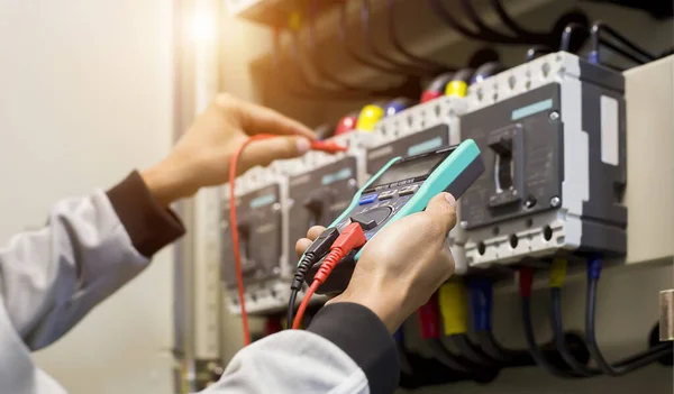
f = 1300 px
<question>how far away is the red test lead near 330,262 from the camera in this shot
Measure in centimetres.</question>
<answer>89.4 centimetres</answer>
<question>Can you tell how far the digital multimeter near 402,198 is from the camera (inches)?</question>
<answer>38.1 inches</answer>
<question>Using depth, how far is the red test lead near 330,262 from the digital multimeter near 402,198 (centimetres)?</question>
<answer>10.2 centimetres</answer>
